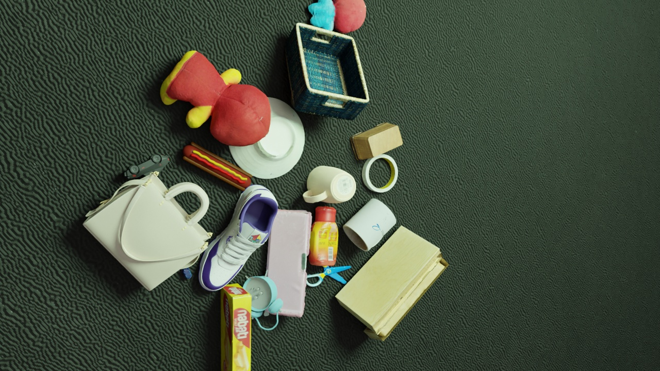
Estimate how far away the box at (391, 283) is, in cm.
115.1
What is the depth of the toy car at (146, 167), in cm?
90.3
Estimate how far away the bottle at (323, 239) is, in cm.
108.0
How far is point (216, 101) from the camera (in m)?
0.863
